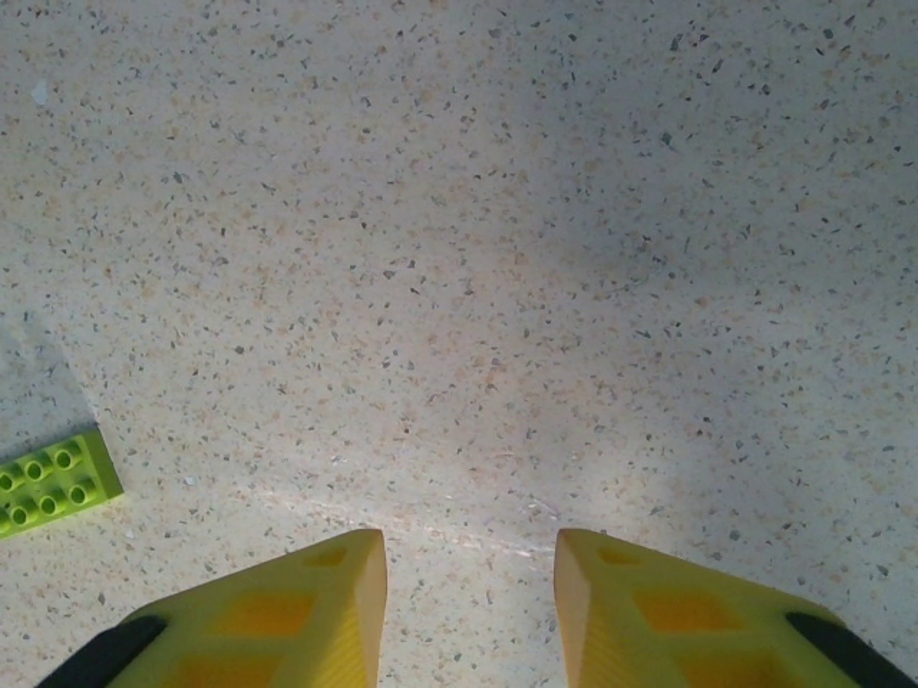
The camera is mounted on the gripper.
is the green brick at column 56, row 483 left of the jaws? yes
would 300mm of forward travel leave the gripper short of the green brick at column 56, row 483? no
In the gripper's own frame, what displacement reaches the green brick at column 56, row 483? left: 177mm, down: 86mm, forward: 121mm
